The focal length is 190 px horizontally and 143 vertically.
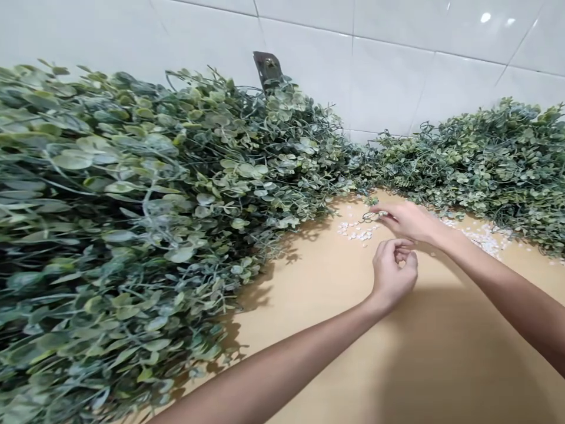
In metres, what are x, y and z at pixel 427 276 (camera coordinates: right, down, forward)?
(0.228, 0.154, 0.265)

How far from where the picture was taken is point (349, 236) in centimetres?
37.1

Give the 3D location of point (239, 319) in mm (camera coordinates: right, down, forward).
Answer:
(-51, 193, 324)

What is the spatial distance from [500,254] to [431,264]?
16.6 cm

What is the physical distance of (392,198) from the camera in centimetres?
43.2

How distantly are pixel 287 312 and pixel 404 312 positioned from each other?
0.554 feet

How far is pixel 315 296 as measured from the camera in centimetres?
31.2

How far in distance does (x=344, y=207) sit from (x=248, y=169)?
0.226 metres

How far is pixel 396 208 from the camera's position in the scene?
254 mm

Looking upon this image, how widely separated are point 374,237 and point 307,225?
5.60 inches

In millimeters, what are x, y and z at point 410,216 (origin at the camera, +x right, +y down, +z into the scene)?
(171, 10, 234)

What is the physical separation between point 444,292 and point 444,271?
0.049m

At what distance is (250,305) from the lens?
1.093 feet

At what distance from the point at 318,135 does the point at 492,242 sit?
47.3 cm

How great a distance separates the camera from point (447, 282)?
0.242 meters

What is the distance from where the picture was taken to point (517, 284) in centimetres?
12.6

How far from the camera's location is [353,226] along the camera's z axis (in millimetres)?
387

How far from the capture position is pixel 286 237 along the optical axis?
410mm
